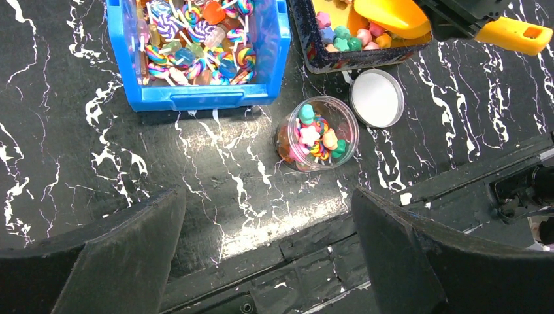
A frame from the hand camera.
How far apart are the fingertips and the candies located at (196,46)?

approximately 22.9 centimeters

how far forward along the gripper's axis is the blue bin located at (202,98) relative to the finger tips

approximately 15.3 centimeters

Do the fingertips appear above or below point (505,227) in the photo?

above

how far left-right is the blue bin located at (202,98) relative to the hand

left 6.9 centimeters

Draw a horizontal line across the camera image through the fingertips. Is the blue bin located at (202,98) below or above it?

above

